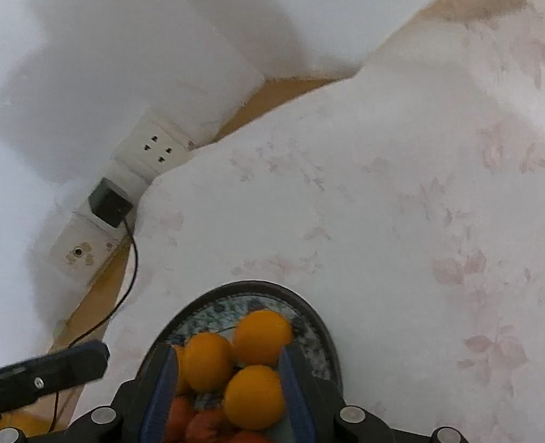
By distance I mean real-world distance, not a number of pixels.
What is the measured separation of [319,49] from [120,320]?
377mm

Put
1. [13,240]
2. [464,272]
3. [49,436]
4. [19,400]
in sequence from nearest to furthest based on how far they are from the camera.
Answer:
[49,436], [19,400], [464,272], [13,240]

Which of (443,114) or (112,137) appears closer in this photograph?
(443,114)

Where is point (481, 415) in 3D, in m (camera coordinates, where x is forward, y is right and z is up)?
(0.105, 0.095, -0.078)

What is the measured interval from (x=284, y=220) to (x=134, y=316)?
192 millimetres

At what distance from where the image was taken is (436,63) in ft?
0.71

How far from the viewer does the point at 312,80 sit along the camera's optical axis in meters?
0.39

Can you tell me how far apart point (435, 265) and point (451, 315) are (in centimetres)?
3.1

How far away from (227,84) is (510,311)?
1.476ft

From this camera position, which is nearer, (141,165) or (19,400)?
(19,400)

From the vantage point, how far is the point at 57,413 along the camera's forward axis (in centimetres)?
30.7

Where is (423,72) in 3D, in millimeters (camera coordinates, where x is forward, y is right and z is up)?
(236, 128, 126)

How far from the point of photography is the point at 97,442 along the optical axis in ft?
0.18

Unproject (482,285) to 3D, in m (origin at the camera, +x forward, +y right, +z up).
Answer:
(0.141, 0.108, -0.028)

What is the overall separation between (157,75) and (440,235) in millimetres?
398

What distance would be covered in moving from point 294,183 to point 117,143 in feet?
0.89

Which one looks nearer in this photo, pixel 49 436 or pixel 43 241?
pixel 49 436

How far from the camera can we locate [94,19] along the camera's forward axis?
1.095ft

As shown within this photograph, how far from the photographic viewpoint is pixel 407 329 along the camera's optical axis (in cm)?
15.3

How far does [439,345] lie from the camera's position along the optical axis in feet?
0.45

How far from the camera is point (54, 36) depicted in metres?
0.31

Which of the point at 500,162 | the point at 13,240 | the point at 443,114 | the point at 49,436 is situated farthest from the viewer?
the point at 13,240

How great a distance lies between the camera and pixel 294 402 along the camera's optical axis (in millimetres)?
86
